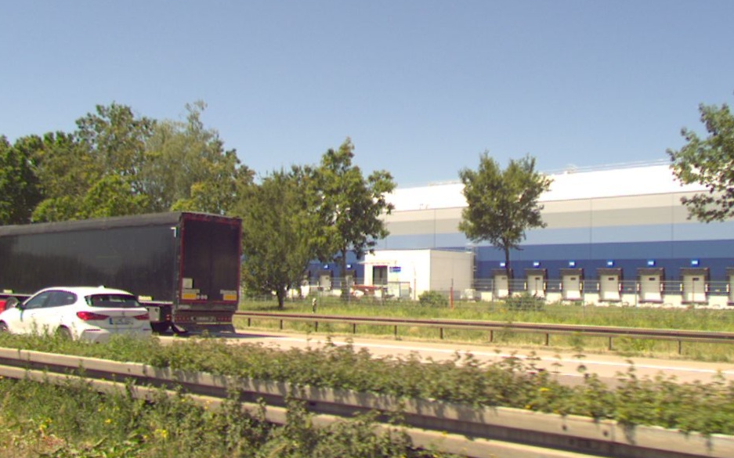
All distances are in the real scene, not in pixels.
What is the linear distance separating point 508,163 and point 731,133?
46.7 feet

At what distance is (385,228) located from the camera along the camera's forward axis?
171 ft

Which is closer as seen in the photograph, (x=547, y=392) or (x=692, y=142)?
(x=547, y=392)

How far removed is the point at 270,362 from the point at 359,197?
116 feet

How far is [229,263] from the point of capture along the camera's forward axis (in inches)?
927

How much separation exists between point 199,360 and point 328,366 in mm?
3403

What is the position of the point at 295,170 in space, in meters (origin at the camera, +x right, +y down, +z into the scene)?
(-5.37, -4.25, 58.64)

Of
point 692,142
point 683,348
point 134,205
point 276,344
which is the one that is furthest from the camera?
point 134,205

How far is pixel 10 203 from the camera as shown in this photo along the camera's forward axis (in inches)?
2982

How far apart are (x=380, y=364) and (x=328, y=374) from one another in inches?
118

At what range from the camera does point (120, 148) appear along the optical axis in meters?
69.2

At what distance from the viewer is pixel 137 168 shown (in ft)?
248

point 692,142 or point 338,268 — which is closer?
point 692,142

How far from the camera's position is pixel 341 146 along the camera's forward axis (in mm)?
51166

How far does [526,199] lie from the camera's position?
4395 centimetres

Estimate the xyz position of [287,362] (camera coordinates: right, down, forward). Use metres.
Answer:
(-1.72, 2.79, 16.67)

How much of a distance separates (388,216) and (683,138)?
19249 millimetres

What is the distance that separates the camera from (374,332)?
31.2m

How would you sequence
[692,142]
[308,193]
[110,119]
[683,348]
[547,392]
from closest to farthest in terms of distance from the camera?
[547,392], [683,348], [692,142], [308,193], [110,119]

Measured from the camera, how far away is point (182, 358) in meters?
13.0

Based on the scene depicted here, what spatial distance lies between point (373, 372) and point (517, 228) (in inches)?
1240

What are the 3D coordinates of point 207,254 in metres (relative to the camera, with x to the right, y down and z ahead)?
(-4.85, 0.76, 23.41)

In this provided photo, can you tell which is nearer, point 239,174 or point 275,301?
point 275,301
